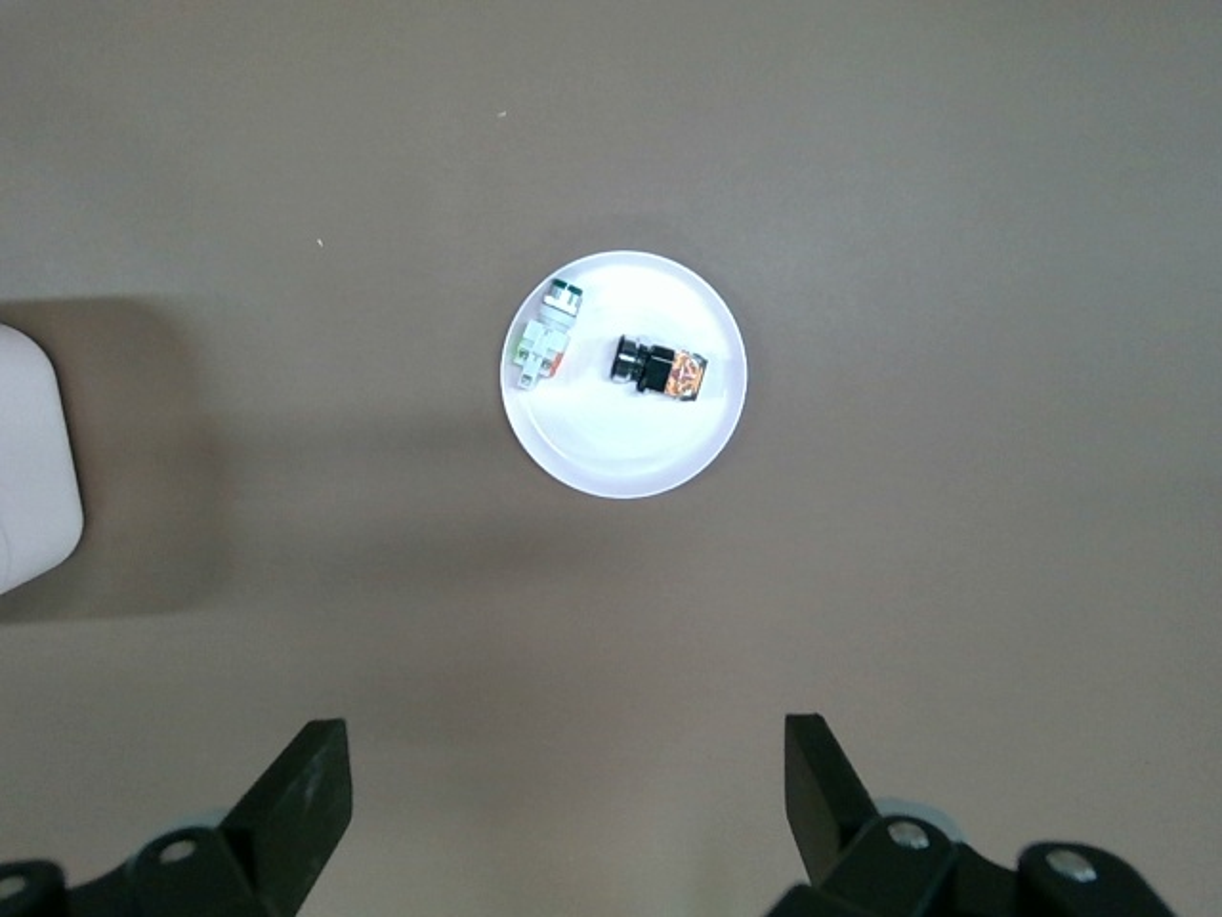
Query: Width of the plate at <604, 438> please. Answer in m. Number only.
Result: 0.186
